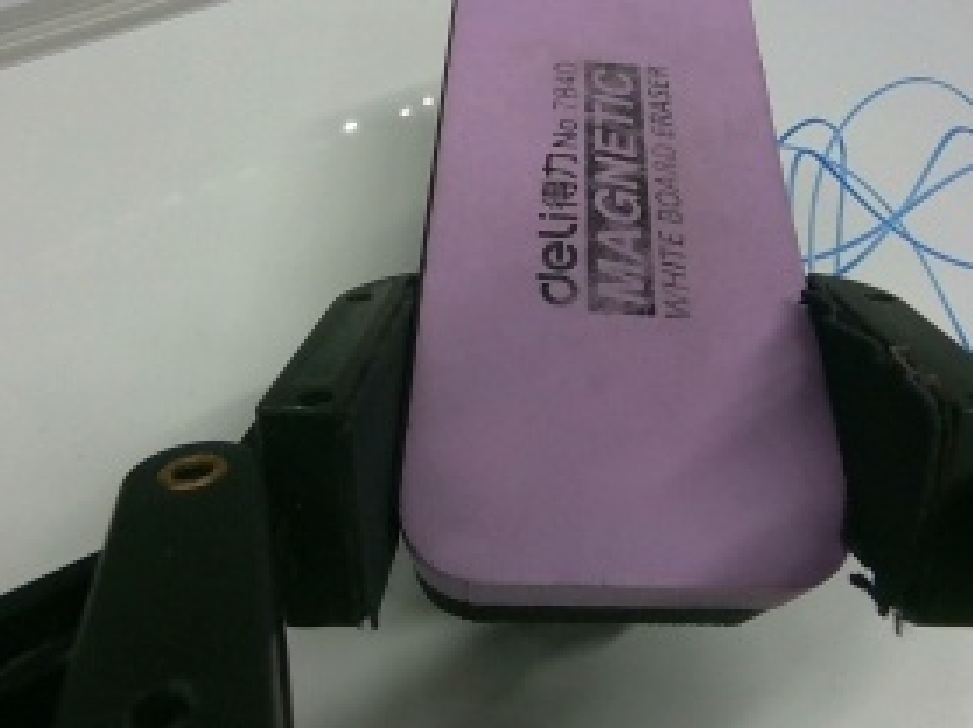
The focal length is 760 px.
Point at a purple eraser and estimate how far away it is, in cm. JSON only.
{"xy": [624, 470], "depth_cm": 7.9}
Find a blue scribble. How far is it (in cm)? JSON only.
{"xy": [852, 211], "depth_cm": 17.4}
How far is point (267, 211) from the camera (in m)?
0.157
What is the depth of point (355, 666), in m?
0.116
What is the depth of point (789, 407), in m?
0.084
